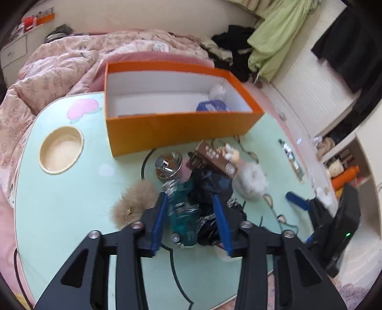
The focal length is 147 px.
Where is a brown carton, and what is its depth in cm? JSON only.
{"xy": [215, 160], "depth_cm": 16.2}
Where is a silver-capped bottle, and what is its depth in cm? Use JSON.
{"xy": [168, 165], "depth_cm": 16.4}
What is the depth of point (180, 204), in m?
0.14
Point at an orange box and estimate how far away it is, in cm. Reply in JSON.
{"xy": [179, 129], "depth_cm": 16.8}
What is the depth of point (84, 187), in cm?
13.5
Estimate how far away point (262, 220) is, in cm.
19.1
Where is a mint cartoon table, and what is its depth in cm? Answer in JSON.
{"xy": [72, 214], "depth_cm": 11.4}
